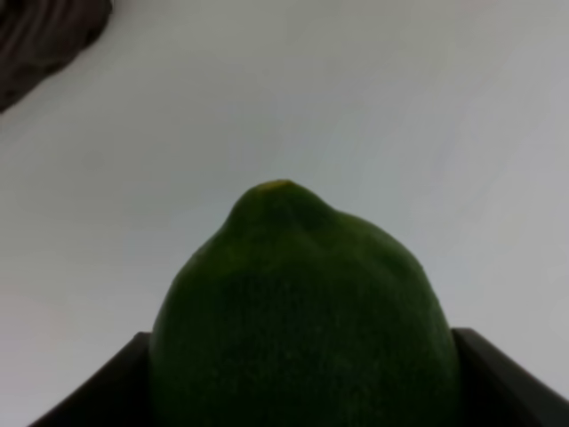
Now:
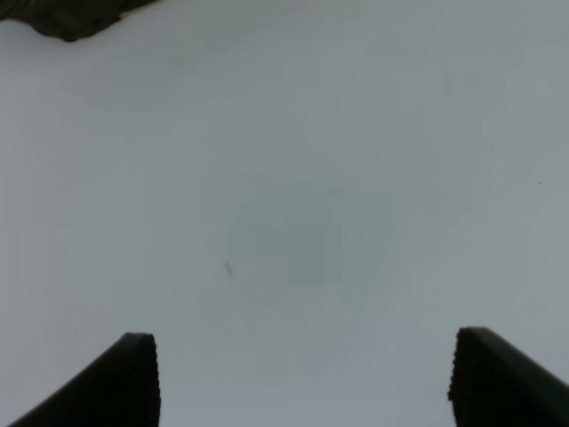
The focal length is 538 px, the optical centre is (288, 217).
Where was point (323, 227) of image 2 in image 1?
out of view
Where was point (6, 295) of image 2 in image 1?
out of view
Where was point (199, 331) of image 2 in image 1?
out of view
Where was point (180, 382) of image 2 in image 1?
out of view
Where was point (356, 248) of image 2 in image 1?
out of view
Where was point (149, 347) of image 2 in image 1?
on the gripper
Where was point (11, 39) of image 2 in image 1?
out of view
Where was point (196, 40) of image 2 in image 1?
out of view
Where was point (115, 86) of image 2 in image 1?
out of view
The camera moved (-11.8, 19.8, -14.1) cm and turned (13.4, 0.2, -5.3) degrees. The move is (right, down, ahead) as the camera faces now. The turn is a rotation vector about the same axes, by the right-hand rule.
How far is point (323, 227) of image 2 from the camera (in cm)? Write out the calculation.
Same point in image 1: out of view, so can't triangulate
Estimated depth ≈ 37.7 cm
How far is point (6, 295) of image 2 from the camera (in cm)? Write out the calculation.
Same point in image 1: out of view, so can't triangulate
Estimated depth ≈ 37.9 cm
